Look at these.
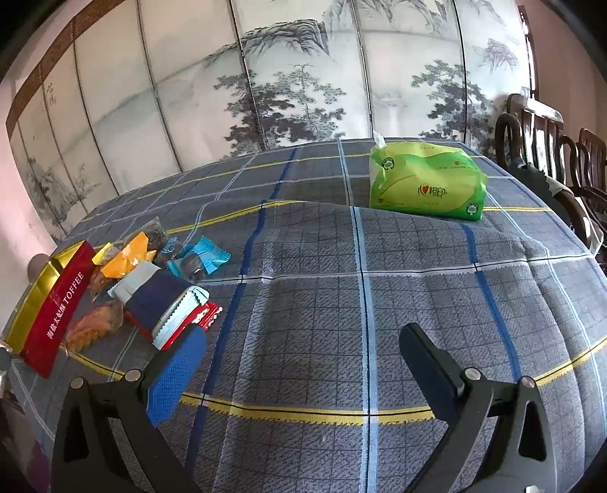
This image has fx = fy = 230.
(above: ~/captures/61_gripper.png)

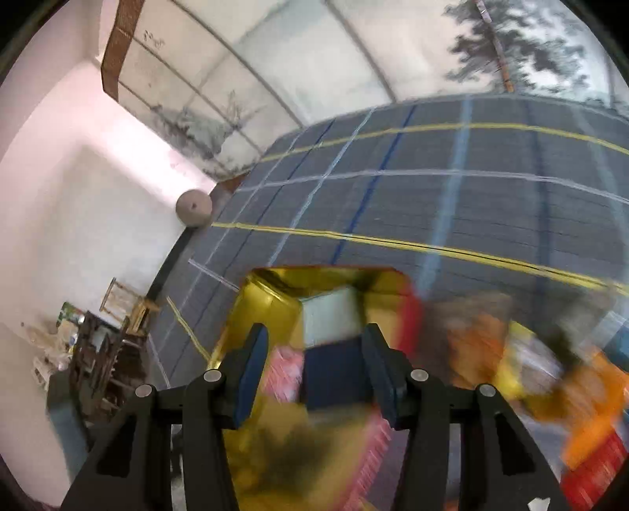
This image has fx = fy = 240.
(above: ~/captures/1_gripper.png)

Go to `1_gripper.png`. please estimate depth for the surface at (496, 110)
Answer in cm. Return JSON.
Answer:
{"answer_cm": 22.7}
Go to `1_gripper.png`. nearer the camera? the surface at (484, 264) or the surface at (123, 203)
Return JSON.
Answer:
{"answer": "surface at (484, 264)"}
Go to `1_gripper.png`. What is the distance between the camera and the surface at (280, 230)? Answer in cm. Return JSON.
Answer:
{"answer_cm": 34.4}
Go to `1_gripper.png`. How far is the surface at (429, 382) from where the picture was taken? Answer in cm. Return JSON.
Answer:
{"answer_cm": 6.7}
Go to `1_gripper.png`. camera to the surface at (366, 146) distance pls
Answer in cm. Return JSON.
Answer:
{"answer_cm": 34.3}
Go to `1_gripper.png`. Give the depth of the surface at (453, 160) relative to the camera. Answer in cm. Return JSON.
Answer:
{"answer_cm": 23.1}
